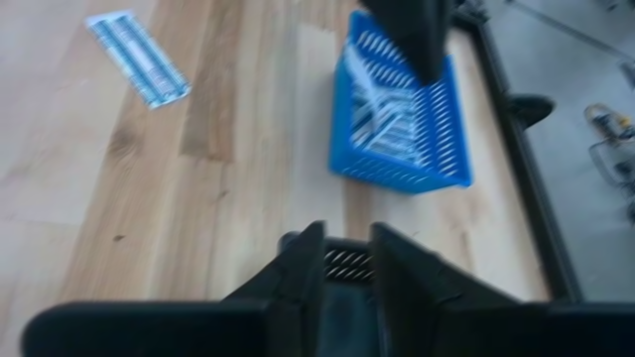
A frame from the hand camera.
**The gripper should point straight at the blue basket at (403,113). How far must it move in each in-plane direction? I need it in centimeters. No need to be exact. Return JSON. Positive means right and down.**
{"right_cm": 8, "down_cm": 0}

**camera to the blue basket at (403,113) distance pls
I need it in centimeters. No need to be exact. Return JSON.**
{"estimate_cm": 33}

